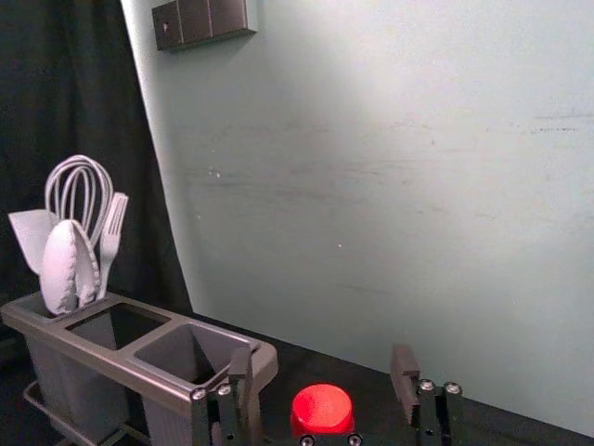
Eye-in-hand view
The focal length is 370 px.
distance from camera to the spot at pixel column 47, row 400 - 31.3 cm
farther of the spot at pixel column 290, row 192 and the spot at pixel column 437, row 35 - the spot at pixel column 290, row 192
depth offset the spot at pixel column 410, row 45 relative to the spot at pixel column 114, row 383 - 30.7 cm
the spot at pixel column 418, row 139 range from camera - 65.6 cm
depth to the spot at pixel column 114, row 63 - 90.3 cm
